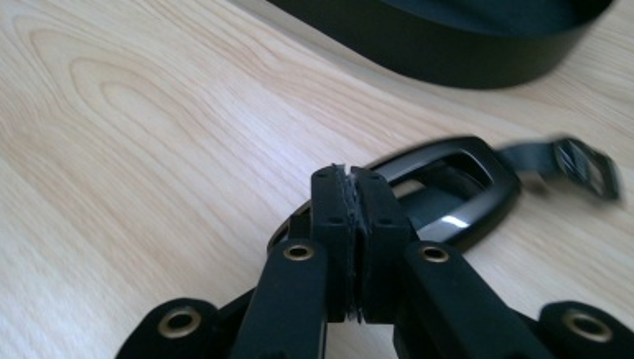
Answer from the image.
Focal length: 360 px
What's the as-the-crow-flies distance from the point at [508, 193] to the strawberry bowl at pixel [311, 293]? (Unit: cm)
not in view
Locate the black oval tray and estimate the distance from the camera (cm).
[461, 56], 15.3 cm
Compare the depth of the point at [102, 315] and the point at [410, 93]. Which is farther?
point at [410, 93]
